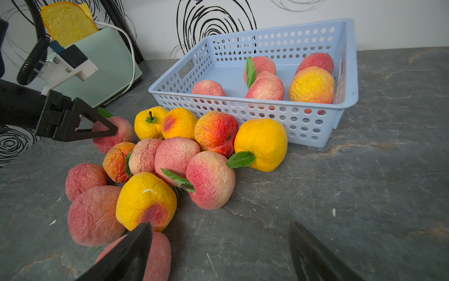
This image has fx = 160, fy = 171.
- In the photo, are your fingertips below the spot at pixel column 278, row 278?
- No.
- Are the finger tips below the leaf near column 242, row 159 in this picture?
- Yes.
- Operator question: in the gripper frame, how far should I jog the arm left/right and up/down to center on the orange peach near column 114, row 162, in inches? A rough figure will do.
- Left by 7in / down by 2in.
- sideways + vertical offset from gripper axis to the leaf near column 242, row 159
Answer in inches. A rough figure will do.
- Right by 1in / down by 1in.
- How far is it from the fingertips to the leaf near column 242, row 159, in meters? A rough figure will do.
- 0.12m.
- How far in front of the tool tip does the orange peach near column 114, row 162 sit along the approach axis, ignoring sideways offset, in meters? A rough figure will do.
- 0.15m.
